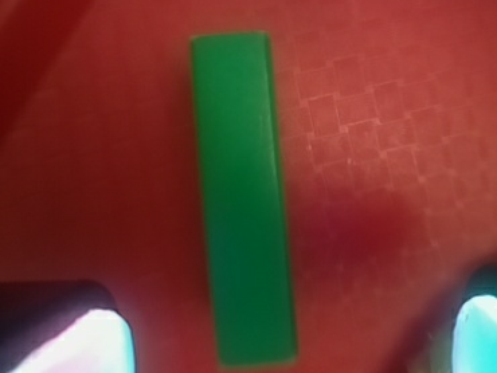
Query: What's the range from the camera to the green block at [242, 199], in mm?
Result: I'd estimate 78 mm.
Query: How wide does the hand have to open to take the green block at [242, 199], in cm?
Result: Maybe 1.5 cm.
